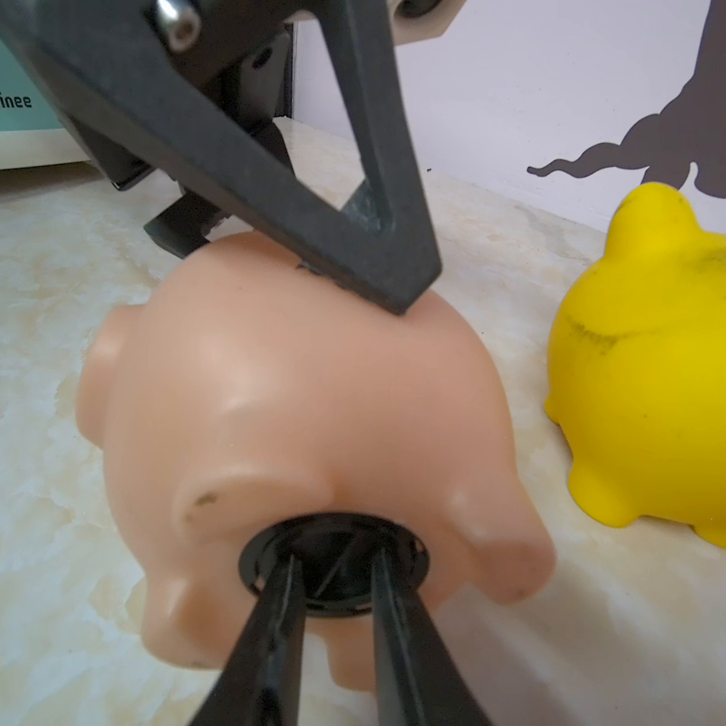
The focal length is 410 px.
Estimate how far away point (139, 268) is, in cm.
29.9
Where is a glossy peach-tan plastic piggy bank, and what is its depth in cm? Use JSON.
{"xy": [294, 403], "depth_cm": 7.8}
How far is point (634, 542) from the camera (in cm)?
17.3
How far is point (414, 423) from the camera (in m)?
0.084
